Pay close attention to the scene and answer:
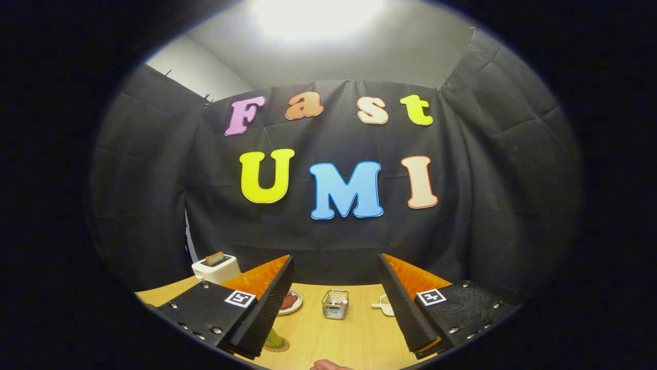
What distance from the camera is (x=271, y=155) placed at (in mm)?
816

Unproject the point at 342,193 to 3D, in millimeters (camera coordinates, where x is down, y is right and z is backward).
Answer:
(11, 42, -758)

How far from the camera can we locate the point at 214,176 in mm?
833

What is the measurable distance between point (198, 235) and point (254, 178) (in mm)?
617

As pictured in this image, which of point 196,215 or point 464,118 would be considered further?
point 196,215

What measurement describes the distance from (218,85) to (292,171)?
2060 mm

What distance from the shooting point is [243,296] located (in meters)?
0.07

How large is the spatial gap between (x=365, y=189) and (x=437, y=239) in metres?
0.46

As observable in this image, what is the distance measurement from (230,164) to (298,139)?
0.44m

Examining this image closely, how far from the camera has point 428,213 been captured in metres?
0.70

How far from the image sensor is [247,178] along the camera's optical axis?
80.8 centimetres

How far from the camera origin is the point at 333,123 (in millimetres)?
816

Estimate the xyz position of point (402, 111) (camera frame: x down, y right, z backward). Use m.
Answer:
(-0.523, 0.395, -0.801)

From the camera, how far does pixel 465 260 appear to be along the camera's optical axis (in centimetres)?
58.1

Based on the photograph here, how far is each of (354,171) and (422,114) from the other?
594mm

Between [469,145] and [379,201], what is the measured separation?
2.057 ft

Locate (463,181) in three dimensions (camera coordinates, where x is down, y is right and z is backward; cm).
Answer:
(-5.9, 65.8, -66.7)

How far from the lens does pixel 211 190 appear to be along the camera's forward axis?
822mm

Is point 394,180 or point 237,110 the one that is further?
point 237,110

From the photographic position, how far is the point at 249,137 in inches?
33.62
